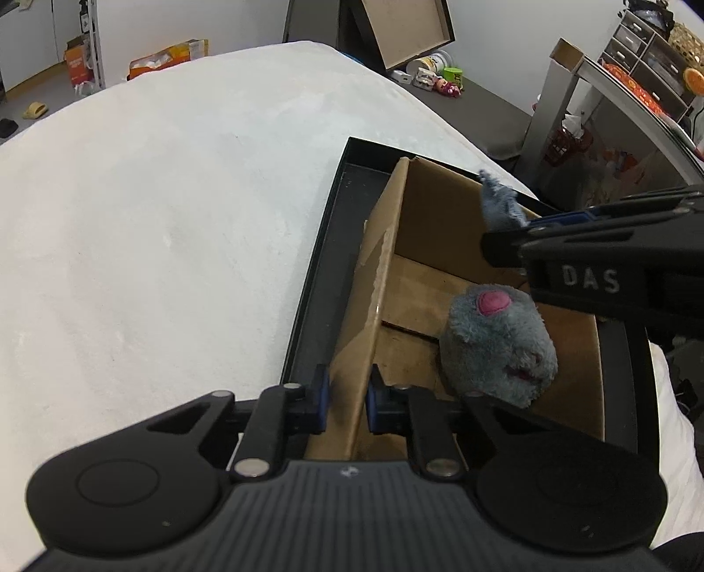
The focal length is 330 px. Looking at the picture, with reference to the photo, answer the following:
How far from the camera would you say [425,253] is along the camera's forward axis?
10.49 inches

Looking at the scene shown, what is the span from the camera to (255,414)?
8.3 centimetres

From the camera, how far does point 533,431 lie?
7.4cm

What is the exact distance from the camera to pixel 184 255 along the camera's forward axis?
0.24 m

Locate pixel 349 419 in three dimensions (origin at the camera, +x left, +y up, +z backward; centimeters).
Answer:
(-0.1, -4.6, -11.3)

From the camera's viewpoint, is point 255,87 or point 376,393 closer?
point 376,393

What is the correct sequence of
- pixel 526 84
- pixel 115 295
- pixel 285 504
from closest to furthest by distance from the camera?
pixel 285 504 < pixel 115 295 < pixel 526 84

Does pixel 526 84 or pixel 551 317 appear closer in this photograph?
pixel 551 317

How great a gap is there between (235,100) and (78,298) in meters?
0.34

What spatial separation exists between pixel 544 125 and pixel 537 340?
465mm

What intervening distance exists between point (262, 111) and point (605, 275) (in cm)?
42.7

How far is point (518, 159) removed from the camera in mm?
581

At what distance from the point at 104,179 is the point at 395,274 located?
32.4cm

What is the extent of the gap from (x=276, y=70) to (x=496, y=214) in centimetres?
49.4

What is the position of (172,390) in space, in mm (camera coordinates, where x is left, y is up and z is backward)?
(116, -65, -188)

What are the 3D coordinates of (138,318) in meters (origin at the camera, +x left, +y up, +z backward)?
(0.155, -0.018, -0.208)

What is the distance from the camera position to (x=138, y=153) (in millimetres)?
296

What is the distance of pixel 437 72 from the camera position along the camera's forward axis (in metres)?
0.65

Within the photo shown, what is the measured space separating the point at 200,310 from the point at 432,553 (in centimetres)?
22.2

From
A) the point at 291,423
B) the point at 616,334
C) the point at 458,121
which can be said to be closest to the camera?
the point at 291,423

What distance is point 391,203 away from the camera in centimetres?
17.6

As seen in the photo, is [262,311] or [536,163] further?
[536,163]

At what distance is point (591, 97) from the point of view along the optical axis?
0.52m
